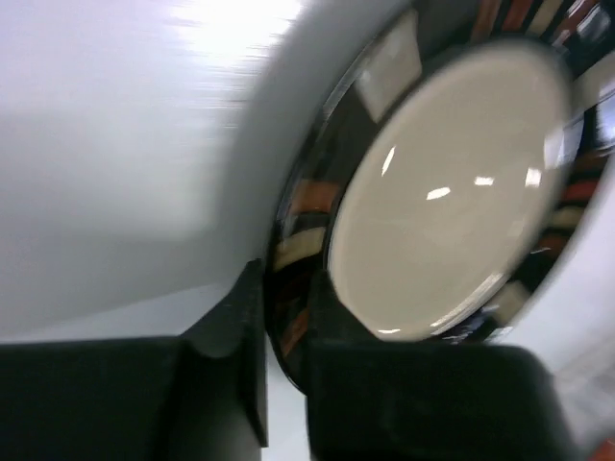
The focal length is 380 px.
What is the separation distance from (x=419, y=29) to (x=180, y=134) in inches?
3.11

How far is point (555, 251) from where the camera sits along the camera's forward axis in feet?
0.68

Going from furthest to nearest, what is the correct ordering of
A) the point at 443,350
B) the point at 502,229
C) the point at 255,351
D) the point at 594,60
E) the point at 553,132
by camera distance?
the point at 502,229
the point at 553,132
the point at 594,60
the point at 255,351
the point at 443,350

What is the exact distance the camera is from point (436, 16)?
0.375 feet

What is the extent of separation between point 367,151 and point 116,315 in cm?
10.3

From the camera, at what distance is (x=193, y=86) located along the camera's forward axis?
0.342ft

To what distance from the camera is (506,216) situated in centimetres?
18.9

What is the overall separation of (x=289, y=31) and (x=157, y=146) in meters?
0.05

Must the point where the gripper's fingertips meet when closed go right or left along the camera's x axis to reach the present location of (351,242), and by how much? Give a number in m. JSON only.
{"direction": "right", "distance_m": 0.023}

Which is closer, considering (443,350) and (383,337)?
(443,350)

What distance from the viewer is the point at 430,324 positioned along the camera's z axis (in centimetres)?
20.4

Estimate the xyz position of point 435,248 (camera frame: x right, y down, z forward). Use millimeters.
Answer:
(59, 8, 177)

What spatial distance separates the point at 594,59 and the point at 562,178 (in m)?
0.06

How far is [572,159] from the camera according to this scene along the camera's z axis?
180 mm

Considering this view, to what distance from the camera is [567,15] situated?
132mm

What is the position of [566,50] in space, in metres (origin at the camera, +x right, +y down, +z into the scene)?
(0.097, -0.069, 0.142)

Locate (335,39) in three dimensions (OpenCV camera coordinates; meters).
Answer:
(0.008, -0.060, 0.117)

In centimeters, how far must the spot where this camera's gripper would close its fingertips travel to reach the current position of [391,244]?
4.5

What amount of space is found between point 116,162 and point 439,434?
0.345 ft

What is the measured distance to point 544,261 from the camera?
209 mm

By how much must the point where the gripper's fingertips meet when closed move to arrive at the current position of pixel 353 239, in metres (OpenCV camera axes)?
(0.023, -0.015, 0.001)

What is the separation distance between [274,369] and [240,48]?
8.9 centimetres

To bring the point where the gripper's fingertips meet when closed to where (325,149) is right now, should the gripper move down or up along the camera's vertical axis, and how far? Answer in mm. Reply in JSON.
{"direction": "up", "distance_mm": 45}

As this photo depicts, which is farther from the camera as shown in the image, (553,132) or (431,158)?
(553,132)

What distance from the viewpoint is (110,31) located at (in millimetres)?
90

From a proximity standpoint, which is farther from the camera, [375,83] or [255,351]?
[375,83]

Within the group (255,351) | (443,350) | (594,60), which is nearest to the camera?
(443,350)
